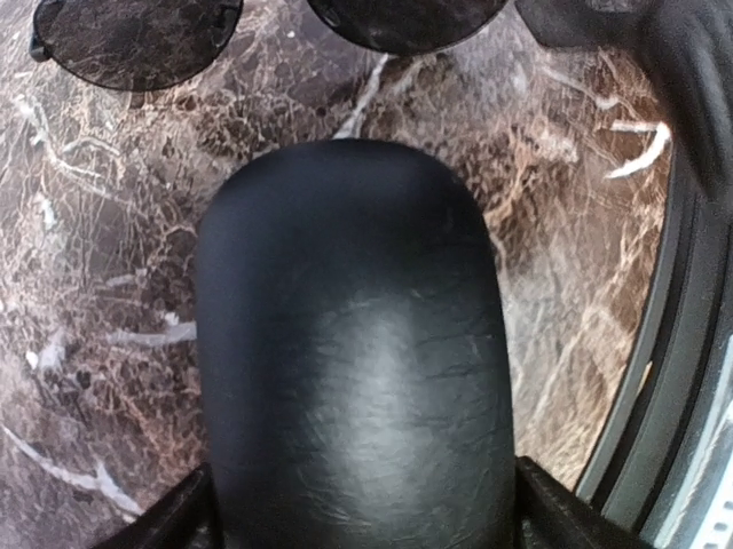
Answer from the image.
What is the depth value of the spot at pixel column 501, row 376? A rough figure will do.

approx. 3 inches

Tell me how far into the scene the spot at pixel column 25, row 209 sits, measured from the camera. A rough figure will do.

approx. 4 inches

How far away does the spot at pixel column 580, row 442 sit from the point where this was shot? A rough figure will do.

approx. 4 inches

